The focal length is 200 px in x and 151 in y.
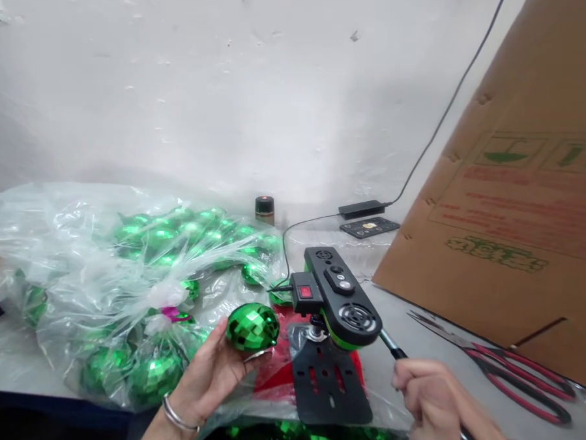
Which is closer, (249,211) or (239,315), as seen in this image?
(239,315)

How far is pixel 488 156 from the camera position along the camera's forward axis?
1.072 ft

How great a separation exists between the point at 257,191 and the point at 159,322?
0.574m

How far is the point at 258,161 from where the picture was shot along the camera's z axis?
2.201ft

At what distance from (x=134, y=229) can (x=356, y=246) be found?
0.523m

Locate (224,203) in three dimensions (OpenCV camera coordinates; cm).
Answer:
(-26.8, -8.4, 74.5)

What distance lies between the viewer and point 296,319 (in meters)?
0.416

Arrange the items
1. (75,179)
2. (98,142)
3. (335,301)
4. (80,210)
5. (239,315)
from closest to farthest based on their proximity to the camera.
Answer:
(335,301), (239,315), (80,210), (98,142), (75,179)

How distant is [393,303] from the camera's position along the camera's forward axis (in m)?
0.511

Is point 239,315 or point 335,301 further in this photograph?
point 239,315

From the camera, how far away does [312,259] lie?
1.013ft

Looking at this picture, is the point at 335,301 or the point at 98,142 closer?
the point at 335,301

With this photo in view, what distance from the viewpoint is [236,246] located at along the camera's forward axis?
0.474 m

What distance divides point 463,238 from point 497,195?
104mm

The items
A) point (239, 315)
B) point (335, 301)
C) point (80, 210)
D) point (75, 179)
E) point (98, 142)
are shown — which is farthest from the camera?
point (75, 179)

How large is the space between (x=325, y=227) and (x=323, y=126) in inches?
16.07

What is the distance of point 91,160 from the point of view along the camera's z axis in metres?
0.568

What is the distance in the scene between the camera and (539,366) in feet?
1.389

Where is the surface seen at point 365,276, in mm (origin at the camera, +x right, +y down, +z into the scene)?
(188, 201, 594)

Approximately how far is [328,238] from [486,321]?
0.338 m

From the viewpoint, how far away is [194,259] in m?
0.393

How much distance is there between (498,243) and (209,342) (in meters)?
0.463

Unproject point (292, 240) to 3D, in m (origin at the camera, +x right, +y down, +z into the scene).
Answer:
(-0.006, 0.070, 0.532)
